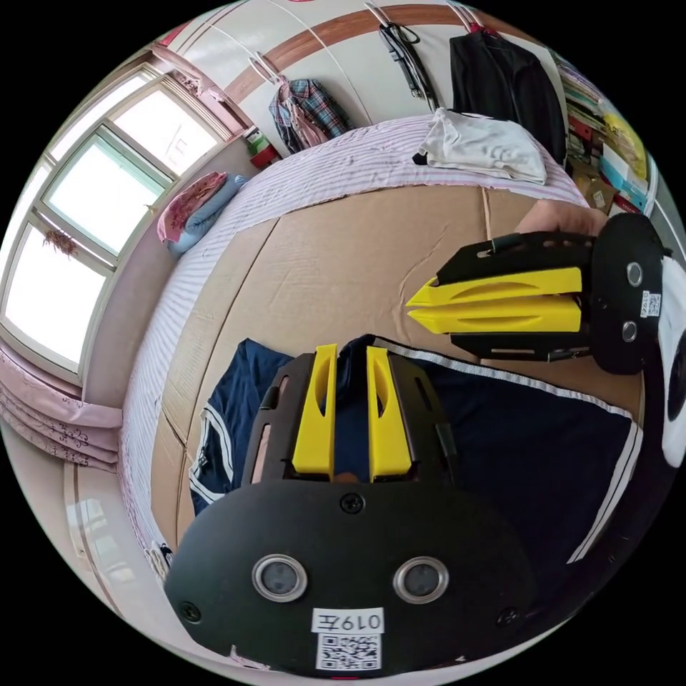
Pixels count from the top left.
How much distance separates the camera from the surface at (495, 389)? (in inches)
7.2in
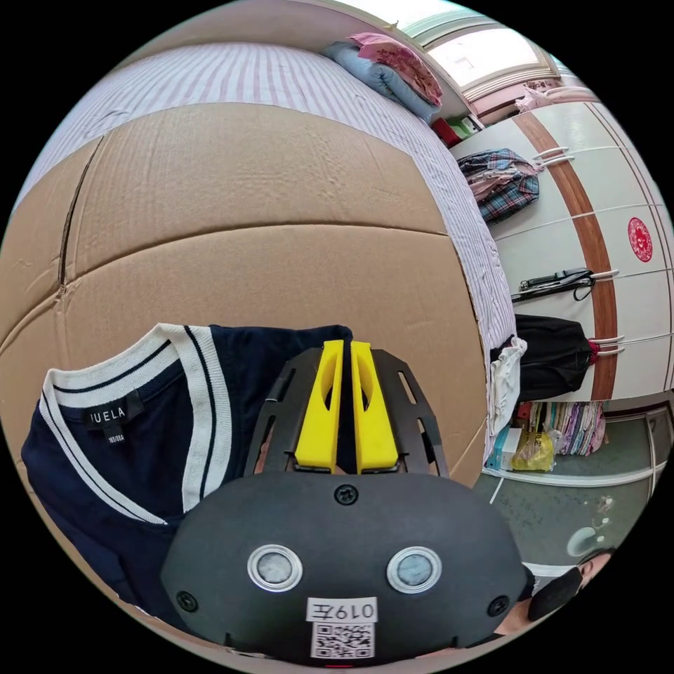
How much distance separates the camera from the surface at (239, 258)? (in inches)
7.3in
